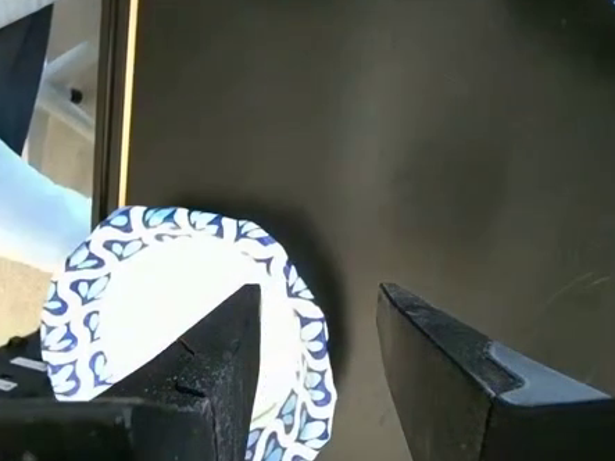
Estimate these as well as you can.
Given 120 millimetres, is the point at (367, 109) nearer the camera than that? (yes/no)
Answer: No
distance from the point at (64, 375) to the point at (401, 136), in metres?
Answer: The vector from the point at (64, 375) to the point at (401, 136) has a length of 0.25 metres.
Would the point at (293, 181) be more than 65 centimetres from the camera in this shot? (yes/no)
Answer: No
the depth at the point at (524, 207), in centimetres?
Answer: The estimated depth of the point at (524, 207) from the camera is 24 centimetres.
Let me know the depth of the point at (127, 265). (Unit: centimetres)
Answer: The depth of the point at (127, 265) is 27 centimetres.
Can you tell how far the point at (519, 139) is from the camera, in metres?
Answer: In camera coordinates, the point at (519, 139) has a depth of 0.24 metres.
